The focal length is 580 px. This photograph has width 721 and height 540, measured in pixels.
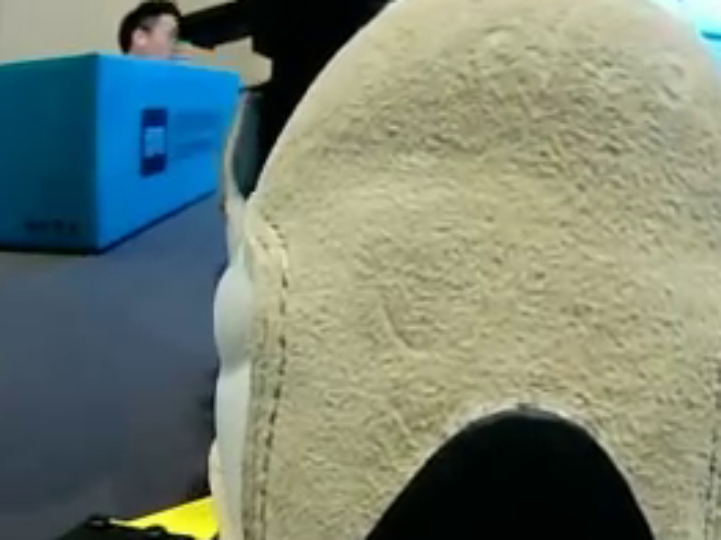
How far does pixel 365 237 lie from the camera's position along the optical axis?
0.202ft

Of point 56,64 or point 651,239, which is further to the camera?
point 56,64

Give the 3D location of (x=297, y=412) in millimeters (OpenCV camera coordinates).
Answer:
(-7, 16, 63)

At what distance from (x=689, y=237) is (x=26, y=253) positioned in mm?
444

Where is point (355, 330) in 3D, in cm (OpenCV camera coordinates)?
(-0.1, 0.6, 6.1)

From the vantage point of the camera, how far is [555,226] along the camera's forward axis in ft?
0.188

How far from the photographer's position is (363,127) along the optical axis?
0.203 ft

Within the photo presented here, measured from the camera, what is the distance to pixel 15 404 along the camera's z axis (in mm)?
193

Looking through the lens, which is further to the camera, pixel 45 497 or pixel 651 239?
pixel 45 497

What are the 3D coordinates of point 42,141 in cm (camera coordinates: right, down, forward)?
(-23.5, -9.0, 36.9)

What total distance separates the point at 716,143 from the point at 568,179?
0.062ft

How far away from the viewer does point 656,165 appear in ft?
0.184

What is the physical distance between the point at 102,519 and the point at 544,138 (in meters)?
0.083

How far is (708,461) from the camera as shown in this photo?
0.055m

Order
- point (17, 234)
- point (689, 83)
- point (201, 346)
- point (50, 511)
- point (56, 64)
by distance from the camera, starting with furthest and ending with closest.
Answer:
point (17, 234) → point (56, 64) → point (201, 346) → point (50, 511) → point (689, 83)

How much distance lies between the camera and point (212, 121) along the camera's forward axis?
61.8cm

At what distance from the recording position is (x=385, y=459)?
0.193 ft

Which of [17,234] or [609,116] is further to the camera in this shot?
[17,234]

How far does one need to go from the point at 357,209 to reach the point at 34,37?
107.55 inches

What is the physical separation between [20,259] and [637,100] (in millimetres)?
432

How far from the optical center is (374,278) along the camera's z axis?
0.061 meters

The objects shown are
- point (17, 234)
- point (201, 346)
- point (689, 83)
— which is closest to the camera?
point (689, 83)

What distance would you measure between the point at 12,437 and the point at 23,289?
0.174 m
